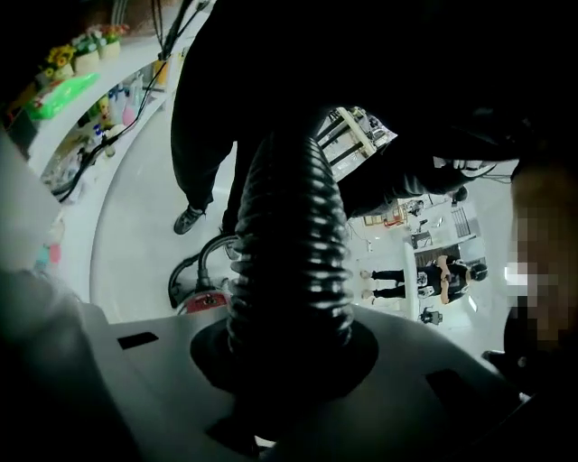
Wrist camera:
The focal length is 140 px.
What's the distance to the point at (192, 217) from the camera position?
=> 76.5 centimeters.
Find the depth of the point at (180, 261).
=> 67.8 centimeters.
Camera-to-point at (386, 303) range?
=> 210.0 centimeters.
How far off is the point at (168, 169) from whoever took this picture?
=> 75.1 centimeters.
how far is the point at (168, 169) from the point at (209, 217) in real life
=> 47.7 centimeters.
Report the depth value at the point at (397, 291).
=> 139.4 centimeters.
